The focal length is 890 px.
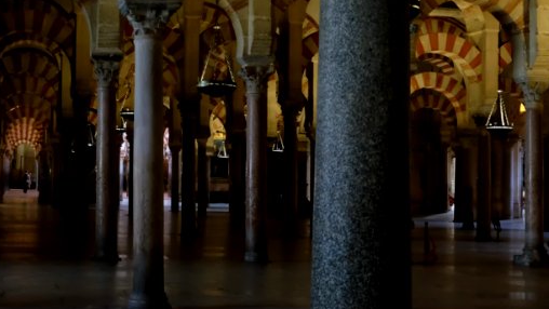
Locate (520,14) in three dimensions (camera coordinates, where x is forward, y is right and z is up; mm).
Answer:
(11352, 3000, 1721)

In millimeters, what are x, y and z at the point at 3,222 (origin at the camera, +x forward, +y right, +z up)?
(15952, -4939, -1239)

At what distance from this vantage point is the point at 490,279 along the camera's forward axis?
8584 mm

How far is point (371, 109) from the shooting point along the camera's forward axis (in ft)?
7.13

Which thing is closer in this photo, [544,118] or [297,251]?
[297,251]

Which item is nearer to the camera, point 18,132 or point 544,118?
point 544,118

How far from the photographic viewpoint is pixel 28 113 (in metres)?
30.1

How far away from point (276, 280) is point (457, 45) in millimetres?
9251

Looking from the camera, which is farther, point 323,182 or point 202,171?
point 202,171

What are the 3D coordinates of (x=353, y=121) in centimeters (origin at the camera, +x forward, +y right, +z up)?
(217, 19, 8)

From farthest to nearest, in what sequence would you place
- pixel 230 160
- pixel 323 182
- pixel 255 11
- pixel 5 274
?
1. pixel 230 160
2. pixel 255 11
3. pixel 5 274
4. pixel 323 182

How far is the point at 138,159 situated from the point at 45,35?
9.59 m

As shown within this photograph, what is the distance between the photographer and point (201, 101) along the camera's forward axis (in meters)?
17.1

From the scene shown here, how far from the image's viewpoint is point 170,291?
7.05 m

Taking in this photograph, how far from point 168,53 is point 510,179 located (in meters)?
11.0

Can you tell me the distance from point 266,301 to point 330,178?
4488 millimetres

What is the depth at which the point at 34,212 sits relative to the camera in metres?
19.6

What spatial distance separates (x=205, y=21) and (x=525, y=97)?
6.83m

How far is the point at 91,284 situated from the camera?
23.7ft

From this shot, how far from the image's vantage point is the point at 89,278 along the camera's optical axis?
25.2 feet

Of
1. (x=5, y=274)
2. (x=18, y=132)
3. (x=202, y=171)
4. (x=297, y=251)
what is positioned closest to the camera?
(x=5, y=274)

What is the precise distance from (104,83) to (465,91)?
34.9ft

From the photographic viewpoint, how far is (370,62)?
219 centimetres
